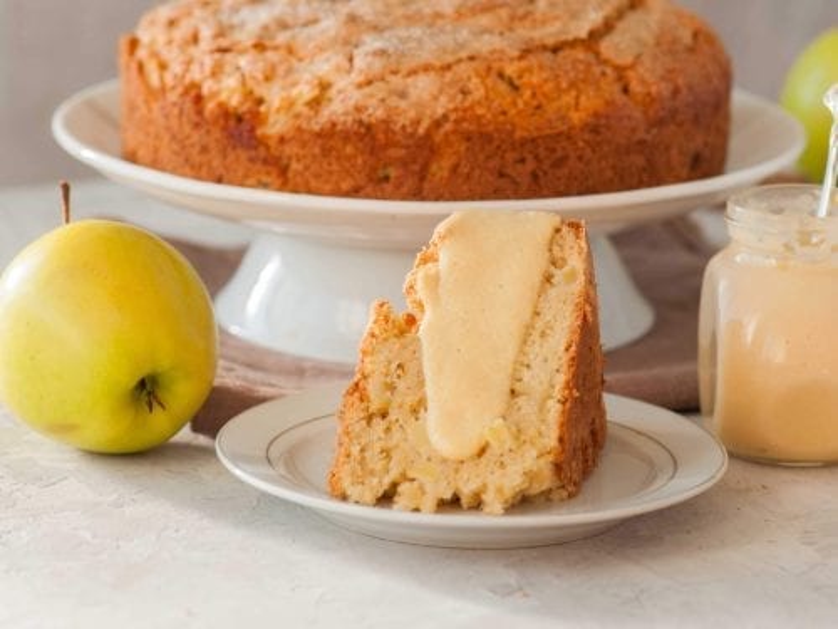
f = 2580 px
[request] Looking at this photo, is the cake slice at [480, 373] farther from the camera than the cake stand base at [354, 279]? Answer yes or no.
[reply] no
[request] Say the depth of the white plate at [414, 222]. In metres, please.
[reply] 0.965 metres from the camera.
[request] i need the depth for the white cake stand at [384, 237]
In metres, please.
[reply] About 0.986 metres.
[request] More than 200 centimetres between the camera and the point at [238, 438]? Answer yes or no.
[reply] no
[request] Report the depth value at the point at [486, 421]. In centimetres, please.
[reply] The camera is 83.5 centimetres from the point at [486, 421].
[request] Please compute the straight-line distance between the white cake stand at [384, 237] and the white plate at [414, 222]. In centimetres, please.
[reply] Somewhere around 2.4 centimetres.
